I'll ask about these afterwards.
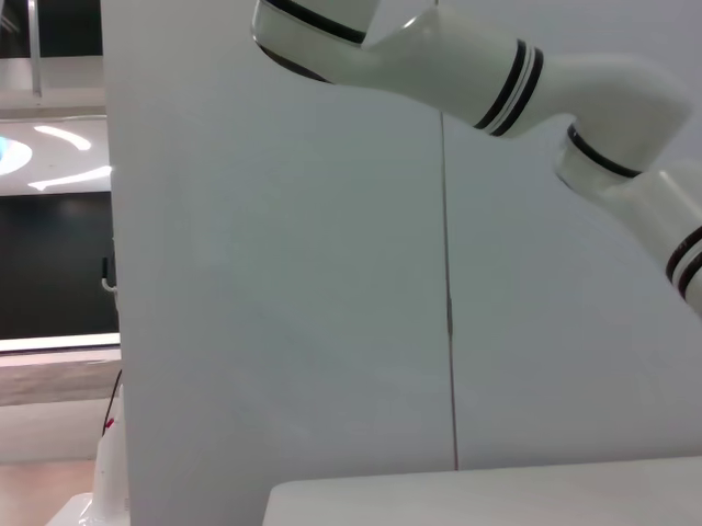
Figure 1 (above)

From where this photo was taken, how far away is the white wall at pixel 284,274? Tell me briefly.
Close to 29.4 in.
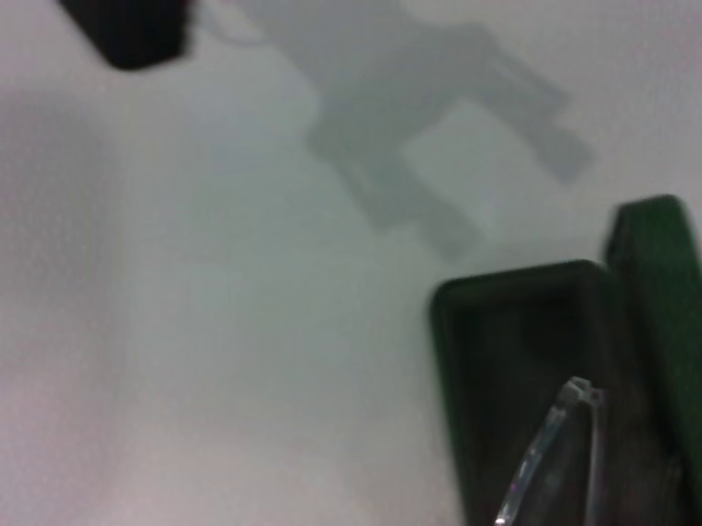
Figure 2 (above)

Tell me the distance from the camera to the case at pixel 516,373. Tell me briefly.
Close to 9.4 in.
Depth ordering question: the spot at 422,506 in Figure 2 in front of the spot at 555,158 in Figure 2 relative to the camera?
Yes
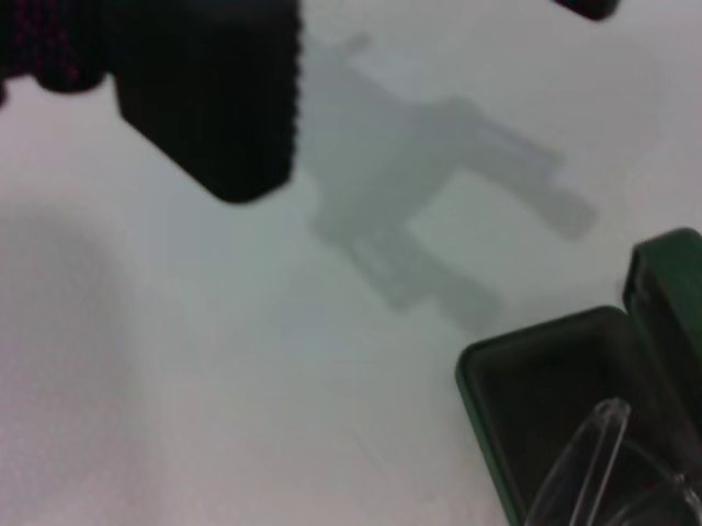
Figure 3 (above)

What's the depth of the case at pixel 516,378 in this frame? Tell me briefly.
That's 9.3 in.
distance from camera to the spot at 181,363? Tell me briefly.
It's 9.8 in away.
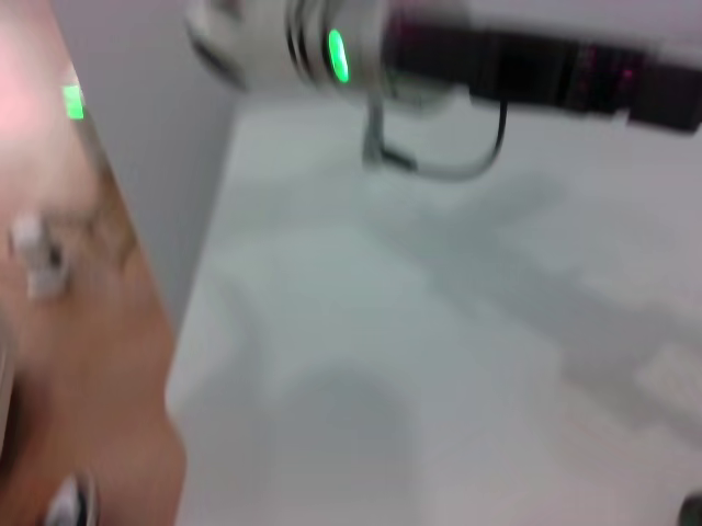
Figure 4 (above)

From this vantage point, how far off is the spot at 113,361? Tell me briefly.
50.5 in from the camera.
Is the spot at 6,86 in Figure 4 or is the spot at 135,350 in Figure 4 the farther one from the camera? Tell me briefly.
I'd go with the spot at 6,86 in Figure 4.
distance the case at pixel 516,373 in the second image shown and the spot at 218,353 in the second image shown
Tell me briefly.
Estimated: 4.3 in.
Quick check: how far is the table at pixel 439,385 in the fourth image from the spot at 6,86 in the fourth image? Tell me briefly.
About 77.0 in.
